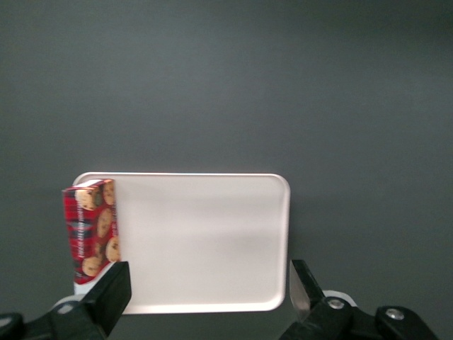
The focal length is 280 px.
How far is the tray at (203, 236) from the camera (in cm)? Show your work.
Actual span ≈ 26.5 cm
Edges: (180, 312), (181, 173)
Span in pixels = √((181 - 180)² + (312 - 173)²) = 139 px
Distance = focal length · actual span / span in pixels = 280 · 26.5 / 139 = 53.4 cm
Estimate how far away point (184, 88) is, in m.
0.465
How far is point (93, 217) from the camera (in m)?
0.400
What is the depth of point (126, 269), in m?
0.143
